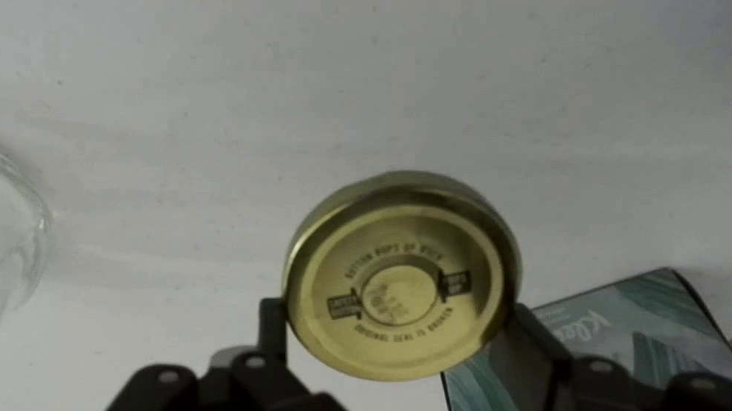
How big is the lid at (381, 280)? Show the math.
True size ≈ 6.7 cm
Endpoints: (287, 303), (515, 249)
Size in the image = √((515 - 287)² + (303 - 249)²) = 234 px
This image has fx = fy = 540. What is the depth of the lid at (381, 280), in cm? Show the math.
Depth = focal length · true size / size in the image = 540 · 6.7 / 234 = 15.5 cm
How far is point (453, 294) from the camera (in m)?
0.160
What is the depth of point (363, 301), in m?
0.161
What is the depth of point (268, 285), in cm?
26.9
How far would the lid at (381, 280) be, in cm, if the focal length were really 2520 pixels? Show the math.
Depth = focal length · true size / size in the image = 2520 · 6.7 / 234 = 72.2 cm
